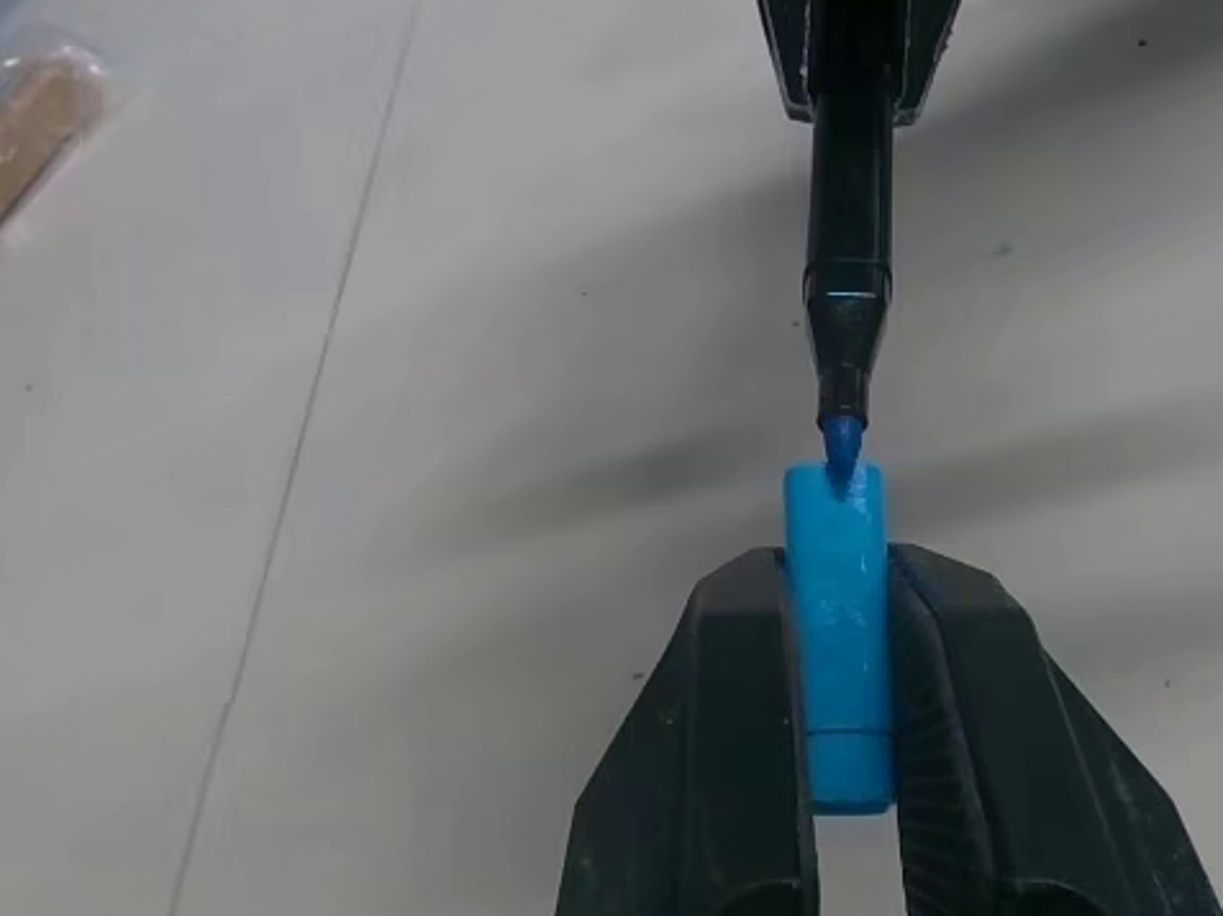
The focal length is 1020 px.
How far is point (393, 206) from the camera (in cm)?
34.0
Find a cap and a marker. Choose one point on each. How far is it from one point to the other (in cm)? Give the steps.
Cap: at (839, 629), depth ≈ 9.2 cm
Marker: at (849, 245), depth ≈ 10.9 cm
Gap in the image plane ≈ 3.9 cm
Depth gap = 10.9 - 9.2 = 1.7 cm
Distance = √(gap in the image plane² + depth gap²) = √(3.9² + 1.7²) = 4.3 cm
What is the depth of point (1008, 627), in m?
0.08
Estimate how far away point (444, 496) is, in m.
0.25
